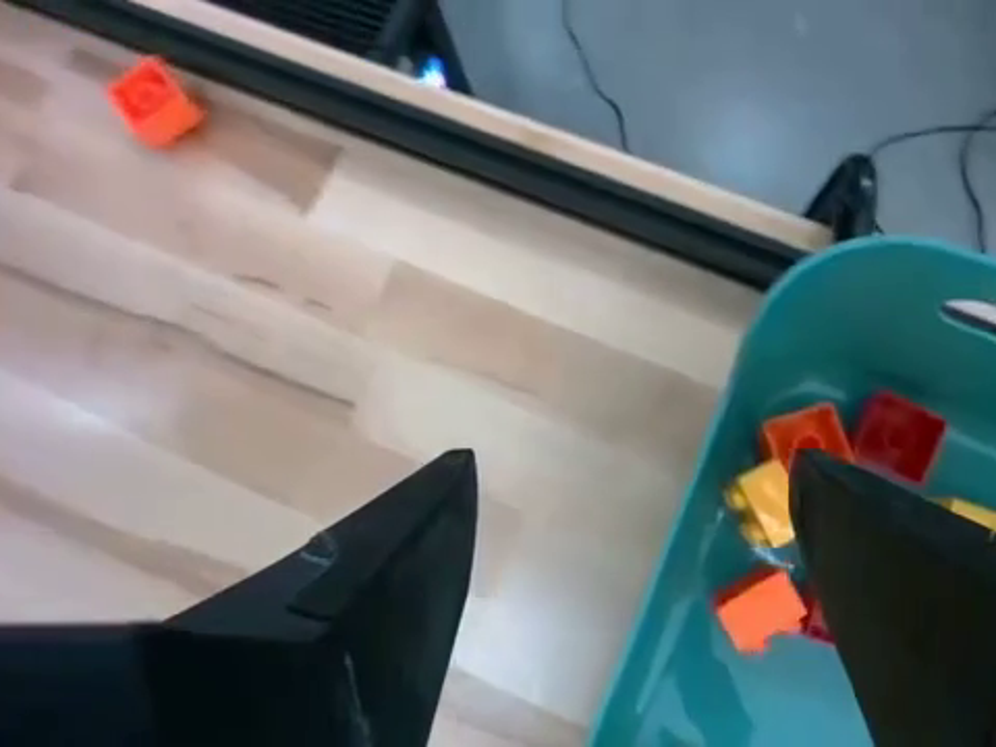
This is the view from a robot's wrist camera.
Suppose the image were accidentally flipped horizontally. Would the small yellow block located at x=758, y=496 then show up to the left or right of the small orange-red cube block located at x=162, y=115? Answer: left
Along the camera's left-right direction, which way would the small yellow block located at x=758, y=496 have to move to get closer to the small orange-red cube block located at x=162, y=115: right or left? Answer: left
Turn the image a quarter turn anticlockwise: which of the small orange-red cube block located at x=162, y=115 or the small yellow block located at x=758, y=496 is then nearer the left-hand edge? Answer: the small orange-red cube block
